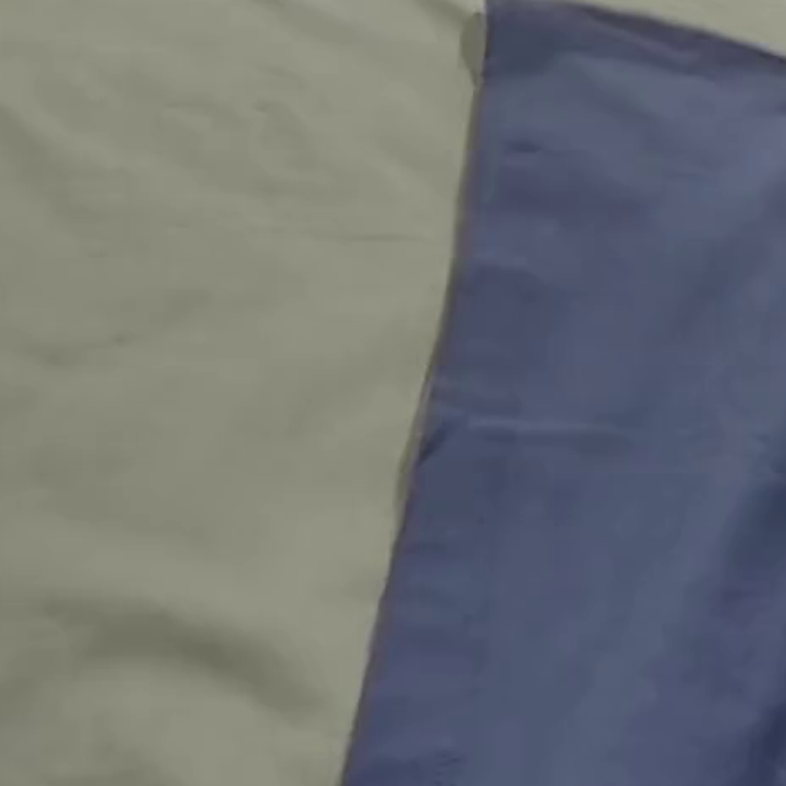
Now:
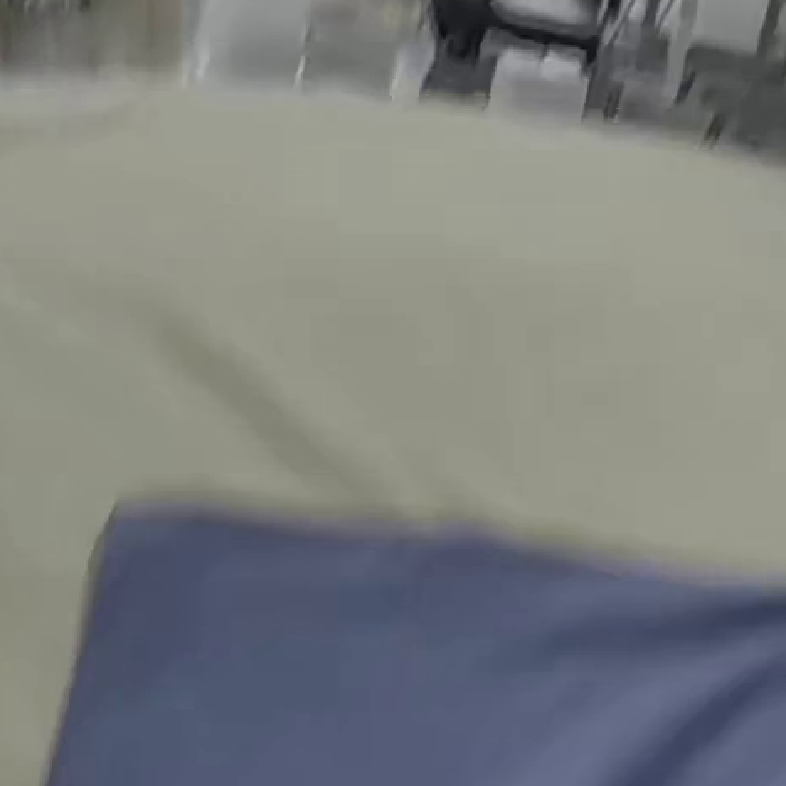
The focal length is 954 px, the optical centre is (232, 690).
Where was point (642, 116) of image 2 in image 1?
out of view
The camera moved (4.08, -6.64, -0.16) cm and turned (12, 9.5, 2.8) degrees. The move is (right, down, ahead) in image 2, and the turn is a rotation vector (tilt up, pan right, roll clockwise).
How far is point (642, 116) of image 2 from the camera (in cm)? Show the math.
Same point in image 1: out of view, so can't triangulate
Depth ≈ 299.0 cm
